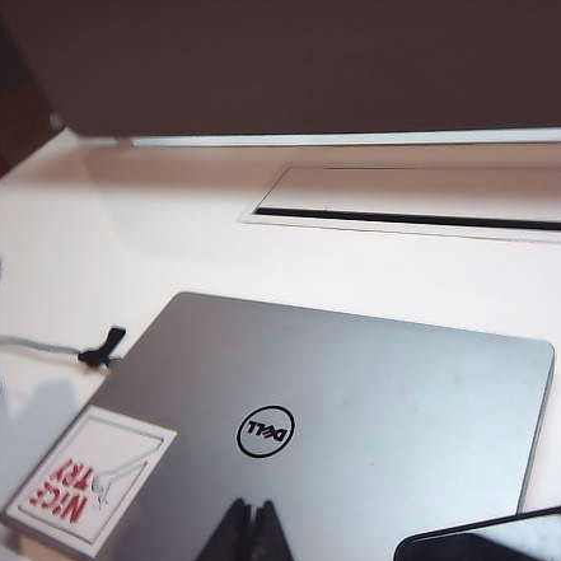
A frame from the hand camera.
**Give the up/down error between the gripper's forward axis and the phone at (557,560), measured in the wrist camera view.
(1) 168 mm down
(2) 168 mm up**
1

**Is the laptop at (379,417) at a distance of less than 220 mm from the tips of the gripper fingers?
(1) Yes
(2) No**
2

**State the lateral offset of the phone at (557,560) with respect to the gripper tips.
(1) 125 mm left
(2) 125 mm right**
2

